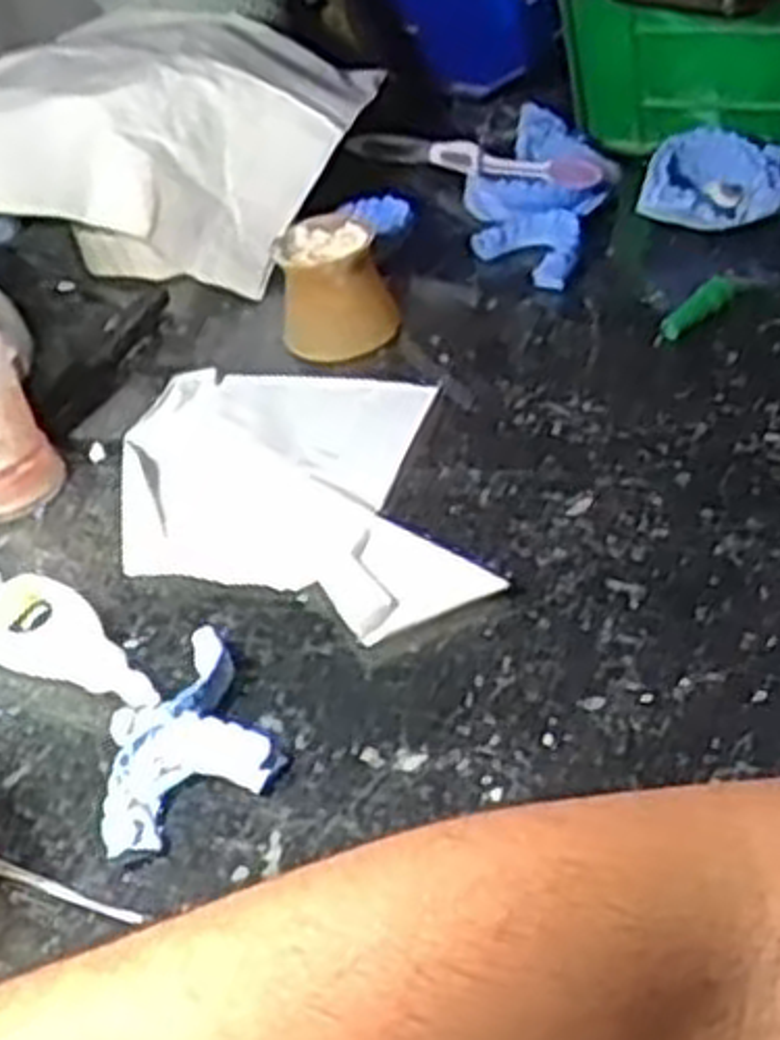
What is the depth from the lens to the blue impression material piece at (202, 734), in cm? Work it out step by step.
Opposite edges: (103, 849), (282, 746)
Real size across the line of sight ≈ 6.5 cm
Size in the image = sqrt((282 - 103)^2 + (849 - 746)^2) = 207 px
Focal length ≈ 1450 px
Distance from the camera = focal length * real size / size in the image = 1450 * 6.5 / 207 = 45.5 cm
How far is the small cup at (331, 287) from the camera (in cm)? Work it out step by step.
Opposite edges: (340, 211), (340, 363)
Real size across the line of sight ≈ 6.6 cm
Size in the image = 363 - 211 = 152 px
Distance from the camera = focal length * real size / size in the image = 1450 * 6.6 / 152 = 63.0 cm
